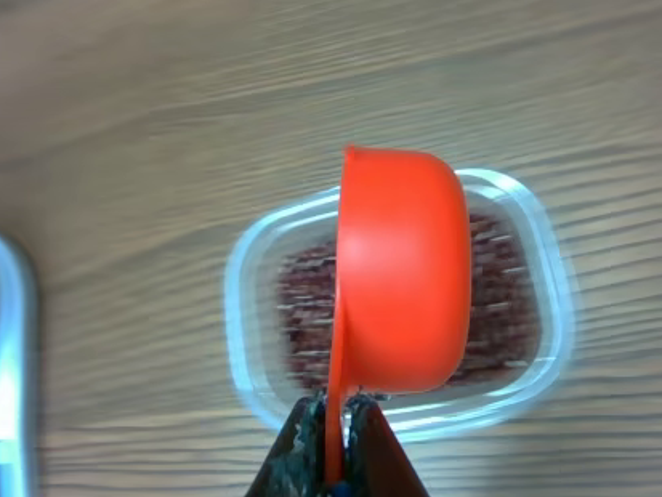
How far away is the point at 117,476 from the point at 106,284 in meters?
0.127

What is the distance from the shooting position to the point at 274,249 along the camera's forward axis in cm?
27.9

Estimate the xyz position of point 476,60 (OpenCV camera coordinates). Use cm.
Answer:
(9.6, -12.4, 33.4)

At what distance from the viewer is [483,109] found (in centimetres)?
32.5

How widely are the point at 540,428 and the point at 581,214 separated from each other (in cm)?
12.2

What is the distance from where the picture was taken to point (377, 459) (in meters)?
0.069

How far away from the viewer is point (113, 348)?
14.21 inches

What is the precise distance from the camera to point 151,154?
1.274 ft

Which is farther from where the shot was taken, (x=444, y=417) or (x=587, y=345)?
(x=587, y=345)

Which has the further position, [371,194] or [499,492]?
[499,492]

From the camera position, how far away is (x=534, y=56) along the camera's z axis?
12.74 inches

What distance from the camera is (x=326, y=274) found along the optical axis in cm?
29.5

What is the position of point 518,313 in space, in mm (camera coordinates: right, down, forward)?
(95, 33, 260)

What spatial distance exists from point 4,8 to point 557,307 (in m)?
0.524

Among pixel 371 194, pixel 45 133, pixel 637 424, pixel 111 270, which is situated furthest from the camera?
pixel 45 133

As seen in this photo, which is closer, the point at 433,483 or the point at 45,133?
the point at 433,483

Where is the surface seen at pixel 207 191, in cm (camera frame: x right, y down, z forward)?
(-8.6, -4.0, 36.8)

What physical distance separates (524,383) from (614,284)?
10.3 cm

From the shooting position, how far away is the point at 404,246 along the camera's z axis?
10.1cm

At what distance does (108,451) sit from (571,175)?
33.8 centimetres

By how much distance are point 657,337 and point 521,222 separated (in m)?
0.109

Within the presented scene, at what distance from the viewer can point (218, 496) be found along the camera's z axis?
0.318 meters

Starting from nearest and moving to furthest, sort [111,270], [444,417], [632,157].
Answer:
[444,417], [632,157], [111,270]
